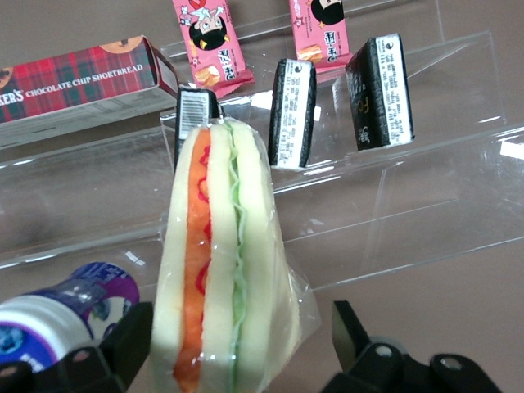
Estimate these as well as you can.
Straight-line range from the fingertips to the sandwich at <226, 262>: 1.2 in.
